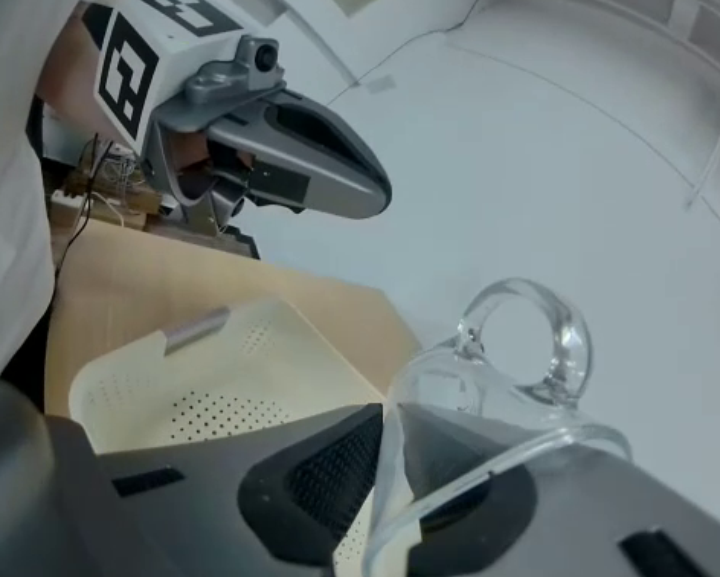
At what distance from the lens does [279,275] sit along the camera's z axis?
582 mm

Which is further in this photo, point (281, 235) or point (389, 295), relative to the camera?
point (281, 235)

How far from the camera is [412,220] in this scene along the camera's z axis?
104.2 centimetres

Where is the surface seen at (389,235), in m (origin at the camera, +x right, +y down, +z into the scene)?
(0.142, -0.258, 1.103)

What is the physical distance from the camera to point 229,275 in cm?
45.1

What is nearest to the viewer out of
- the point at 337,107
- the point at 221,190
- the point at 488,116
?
the point at 221,190

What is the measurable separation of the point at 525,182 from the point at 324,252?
3.523 ft

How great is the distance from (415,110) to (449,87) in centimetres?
23.6

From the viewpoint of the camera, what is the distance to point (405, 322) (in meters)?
1.000

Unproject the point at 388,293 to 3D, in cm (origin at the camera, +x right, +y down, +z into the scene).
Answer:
(13.1, 2.5, 106.6)

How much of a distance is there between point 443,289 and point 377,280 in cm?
32.5

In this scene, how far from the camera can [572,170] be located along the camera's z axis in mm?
651

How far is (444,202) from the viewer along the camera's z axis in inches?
37.89

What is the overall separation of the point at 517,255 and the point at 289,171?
36.23 inches

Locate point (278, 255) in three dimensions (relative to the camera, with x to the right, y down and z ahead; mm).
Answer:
(-570, -230, 1584)

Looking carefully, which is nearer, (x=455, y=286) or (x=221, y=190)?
(x=221, y=190)

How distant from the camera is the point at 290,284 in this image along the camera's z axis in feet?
1.933

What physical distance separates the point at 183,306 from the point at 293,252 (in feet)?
3.968

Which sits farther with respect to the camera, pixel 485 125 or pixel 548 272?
pixel 485 125

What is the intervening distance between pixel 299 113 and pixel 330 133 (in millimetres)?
23

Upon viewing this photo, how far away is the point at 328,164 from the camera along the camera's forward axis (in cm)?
11.2

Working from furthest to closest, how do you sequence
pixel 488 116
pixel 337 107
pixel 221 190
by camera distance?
pixel 337 107 → pixel 488 116 → pixel 221 190

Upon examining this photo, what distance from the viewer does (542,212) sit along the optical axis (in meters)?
0.723
